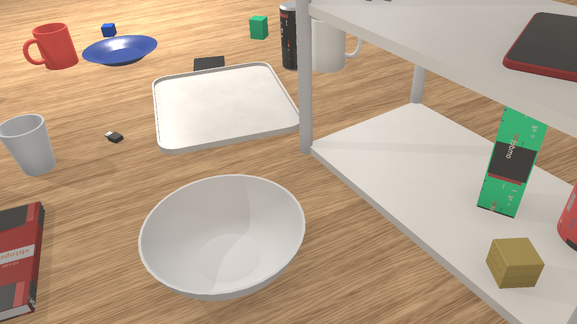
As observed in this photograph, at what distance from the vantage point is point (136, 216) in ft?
1.95

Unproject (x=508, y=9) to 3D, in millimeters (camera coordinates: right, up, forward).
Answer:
(254, 176, 507)

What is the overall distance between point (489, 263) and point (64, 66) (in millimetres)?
947

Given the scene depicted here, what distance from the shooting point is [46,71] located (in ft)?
3.25

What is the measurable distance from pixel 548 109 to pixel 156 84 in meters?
0.75

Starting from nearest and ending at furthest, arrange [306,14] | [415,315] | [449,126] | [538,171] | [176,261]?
[415,315], [176,261], [306,14], [538,171], [449,126]

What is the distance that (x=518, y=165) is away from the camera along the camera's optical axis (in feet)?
1.65

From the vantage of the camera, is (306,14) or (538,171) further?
(538,171)

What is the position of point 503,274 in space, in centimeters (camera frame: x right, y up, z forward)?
(22.0, -11.6, 45.0)

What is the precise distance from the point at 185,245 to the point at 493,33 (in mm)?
418

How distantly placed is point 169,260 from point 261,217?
0.12 meters

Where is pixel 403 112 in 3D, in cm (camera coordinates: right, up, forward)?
(19.8, 8.5, 75.7)

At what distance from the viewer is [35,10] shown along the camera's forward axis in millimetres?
1363

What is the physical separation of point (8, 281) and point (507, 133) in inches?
22.91

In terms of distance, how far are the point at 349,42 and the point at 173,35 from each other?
0.45 m

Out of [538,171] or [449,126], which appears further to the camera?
[449,126]

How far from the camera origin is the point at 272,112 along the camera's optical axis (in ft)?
2.61

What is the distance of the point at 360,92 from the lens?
85.0 centimetres

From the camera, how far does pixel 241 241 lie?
1.787 ft

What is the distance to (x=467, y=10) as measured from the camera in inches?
20.13

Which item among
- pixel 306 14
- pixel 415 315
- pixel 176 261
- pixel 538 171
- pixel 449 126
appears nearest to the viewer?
pixel 415 315

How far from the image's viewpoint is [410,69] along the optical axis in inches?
36.32
